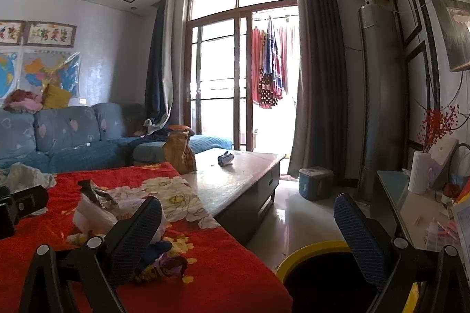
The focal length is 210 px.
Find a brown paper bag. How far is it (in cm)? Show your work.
Position in the image: (177, 151)
Opposite edges: (164, 155), (191, 150)
Size in the image = √((191 − 164)² + (155 − 150)²) = 27 px
Physical size ≈ 16.6 cm
Depth = focal length × physical size ÷ size in the image = 210 × 16.6 ÷ 27 = 129.1 cm
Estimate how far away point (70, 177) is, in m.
0.600
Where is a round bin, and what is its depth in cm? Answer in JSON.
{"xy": [326, 312], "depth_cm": 37.2}
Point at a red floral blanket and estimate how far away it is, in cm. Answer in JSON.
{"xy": [228, 309], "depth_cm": 18.9}
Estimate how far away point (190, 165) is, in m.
1.262
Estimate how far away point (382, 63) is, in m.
1.438
